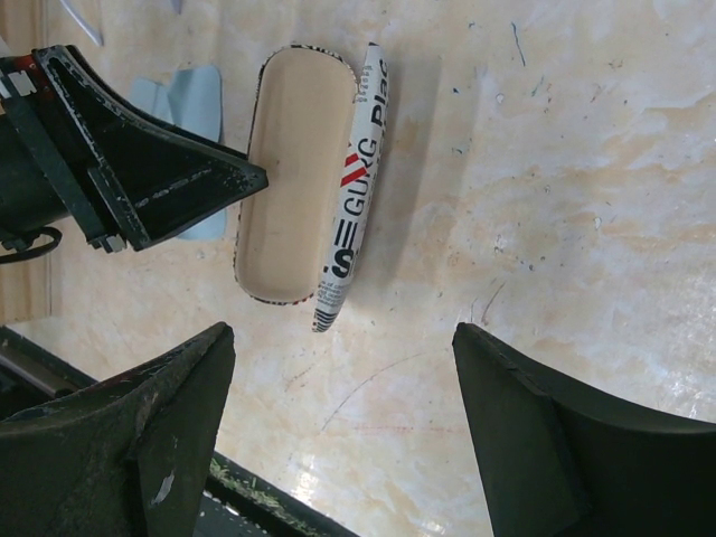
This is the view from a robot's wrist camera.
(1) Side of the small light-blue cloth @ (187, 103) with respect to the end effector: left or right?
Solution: left
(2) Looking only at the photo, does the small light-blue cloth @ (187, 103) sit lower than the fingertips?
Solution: No.
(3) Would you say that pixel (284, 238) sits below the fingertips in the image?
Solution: No.
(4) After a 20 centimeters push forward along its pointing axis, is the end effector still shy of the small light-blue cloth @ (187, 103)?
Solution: Yes.
